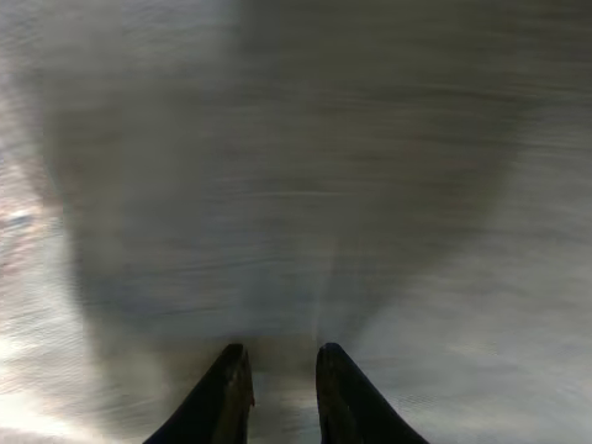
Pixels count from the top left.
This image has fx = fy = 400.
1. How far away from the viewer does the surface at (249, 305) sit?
9.8 cm
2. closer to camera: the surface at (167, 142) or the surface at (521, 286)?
the surface at (167, 142)
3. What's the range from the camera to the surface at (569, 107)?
8.8 cm
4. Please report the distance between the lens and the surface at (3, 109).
6.9 cm
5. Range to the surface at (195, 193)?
8.3 cm
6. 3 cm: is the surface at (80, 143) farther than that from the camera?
yes
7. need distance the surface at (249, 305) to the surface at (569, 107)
8.5 cm
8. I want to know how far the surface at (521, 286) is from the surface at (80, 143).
11.4 cm
